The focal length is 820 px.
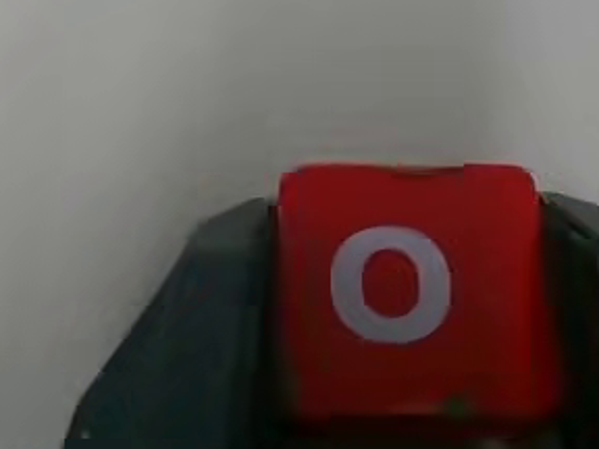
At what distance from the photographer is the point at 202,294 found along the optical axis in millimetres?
76

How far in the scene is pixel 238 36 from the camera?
119mm

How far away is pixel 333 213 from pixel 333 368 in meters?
0.017

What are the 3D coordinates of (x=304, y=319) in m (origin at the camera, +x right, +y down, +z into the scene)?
(0.001, 0.010, 0.087)

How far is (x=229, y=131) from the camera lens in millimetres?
111

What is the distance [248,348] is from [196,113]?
51 millimetres

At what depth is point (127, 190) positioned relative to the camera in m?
0.107

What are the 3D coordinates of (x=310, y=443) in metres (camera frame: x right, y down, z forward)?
(0.001, 0.023, 0.091)

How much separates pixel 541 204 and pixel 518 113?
0.076 feet

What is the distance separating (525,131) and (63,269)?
0.063m

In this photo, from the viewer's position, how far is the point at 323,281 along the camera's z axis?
0.089 meters

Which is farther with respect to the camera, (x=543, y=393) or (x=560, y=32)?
(x=560, y=32)

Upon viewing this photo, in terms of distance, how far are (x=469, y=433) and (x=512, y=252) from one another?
0.063ft

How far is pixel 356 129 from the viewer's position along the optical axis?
0.365ft

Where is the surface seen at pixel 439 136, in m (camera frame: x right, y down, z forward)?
(0.019, -0.012, 0.111)

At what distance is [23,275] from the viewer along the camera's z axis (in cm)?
10.2

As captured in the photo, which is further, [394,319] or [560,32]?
[560,32]

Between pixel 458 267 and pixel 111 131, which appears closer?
pixel 458 267

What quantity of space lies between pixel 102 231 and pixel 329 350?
36mm

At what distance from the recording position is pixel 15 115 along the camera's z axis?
0.369ft

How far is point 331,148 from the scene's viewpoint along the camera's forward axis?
0.361 feet
